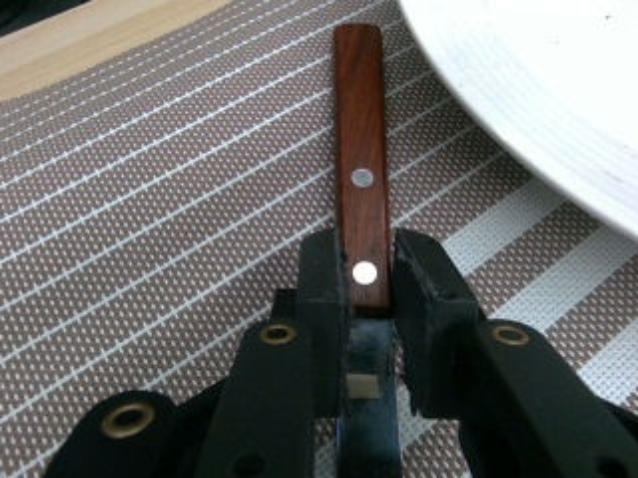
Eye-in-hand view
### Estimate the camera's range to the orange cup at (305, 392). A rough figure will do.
I can't spot any orange cup.

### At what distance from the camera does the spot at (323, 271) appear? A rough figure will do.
about 3 inches

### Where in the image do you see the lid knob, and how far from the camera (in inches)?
The camera can't see the lid knob from here.

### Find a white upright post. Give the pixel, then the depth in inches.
This photo doesn't show any white upright post.

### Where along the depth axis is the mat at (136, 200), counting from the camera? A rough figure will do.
about 5 inches

